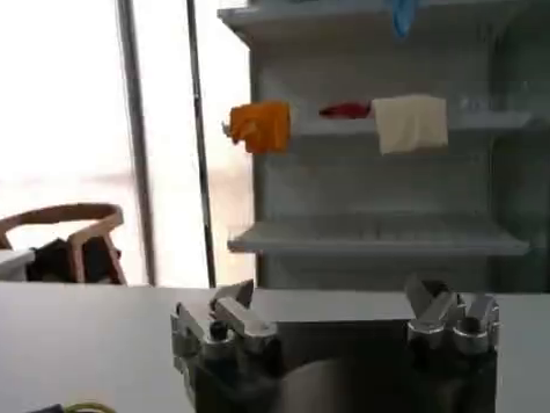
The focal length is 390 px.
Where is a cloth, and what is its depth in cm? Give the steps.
Position in the image: (409, 115)
Edges: (376, 127), (446, 119)
Size in the image = sqrt((446 - 376)^2 + (127 - 119)^2) = 70 px
Physical size ≈ 19.4 cm
Depth = focal length * physical size / size in the image = 390 * 19.4 / 70 = 108.1 cm
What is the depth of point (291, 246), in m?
1.192
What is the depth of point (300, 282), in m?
1.573
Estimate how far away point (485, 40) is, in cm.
137.8
